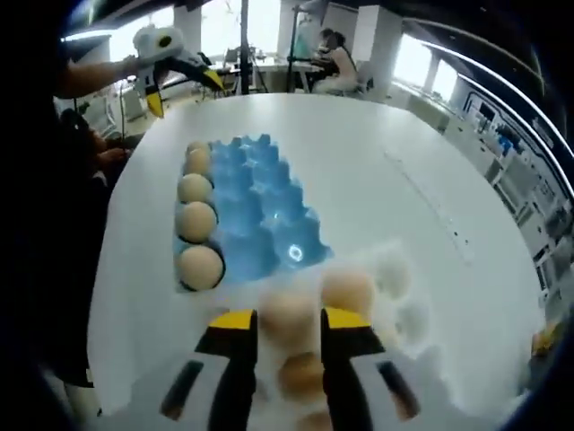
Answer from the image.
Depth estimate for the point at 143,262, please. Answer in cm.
16.7
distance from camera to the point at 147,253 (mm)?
175
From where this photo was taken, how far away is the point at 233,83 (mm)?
1623
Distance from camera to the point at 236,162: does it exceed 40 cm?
no
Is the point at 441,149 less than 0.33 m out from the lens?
no
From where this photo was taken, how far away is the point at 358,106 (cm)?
58.7
